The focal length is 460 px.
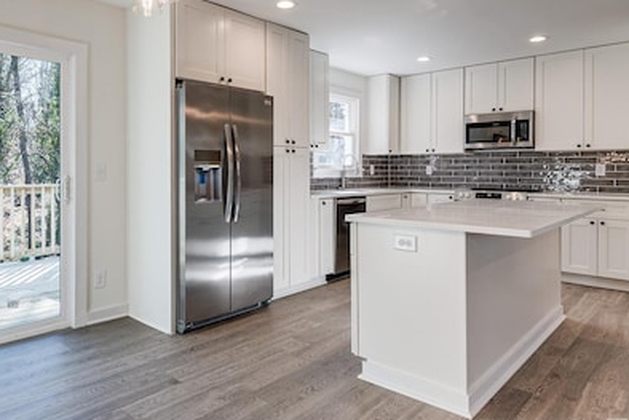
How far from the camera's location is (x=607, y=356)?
10.5 feet

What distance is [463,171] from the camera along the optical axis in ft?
20.1

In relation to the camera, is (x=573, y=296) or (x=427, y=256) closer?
(x=427, y=256)

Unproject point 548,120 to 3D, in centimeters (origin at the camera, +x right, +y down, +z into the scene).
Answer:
(250, -100, 523)

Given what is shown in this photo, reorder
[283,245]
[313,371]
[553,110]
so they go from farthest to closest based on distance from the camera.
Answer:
[553,110] > [283,245] > [313,371]

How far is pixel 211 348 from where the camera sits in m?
3.06

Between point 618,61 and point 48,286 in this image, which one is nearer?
point 48,286

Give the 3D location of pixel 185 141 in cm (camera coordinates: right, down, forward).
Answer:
(-94, -50, 318)

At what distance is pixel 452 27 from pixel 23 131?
3.65 m

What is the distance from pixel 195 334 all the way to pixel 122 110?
6.06 ft

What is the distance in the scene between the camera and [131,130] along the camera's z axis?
3.51 meters

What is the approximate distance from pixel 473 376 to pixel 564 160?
152 inches

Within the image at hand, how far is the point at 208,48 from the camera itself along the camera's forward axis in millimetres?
3346

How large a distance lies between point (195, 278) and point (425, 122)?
392 cm

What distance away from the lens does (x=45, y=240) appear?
330 centimetres

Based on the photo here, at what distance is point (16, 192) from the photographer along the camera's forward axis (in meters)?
3.08

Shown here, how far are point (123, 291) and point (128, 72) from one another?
5.87 feet

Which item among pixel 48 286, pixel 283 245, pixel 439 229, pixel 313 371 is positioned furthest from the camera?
pixel 283 245

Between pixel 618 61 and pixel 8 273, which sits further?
pixel 618 61

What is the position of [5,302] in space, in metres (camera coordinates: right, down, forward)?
(-2.33, 0.70, 3.24)

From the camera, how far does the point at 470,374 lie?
2457mm

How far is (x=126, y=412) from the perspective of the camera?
225 cm

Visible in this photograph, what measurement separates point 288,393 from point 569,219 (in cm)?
178
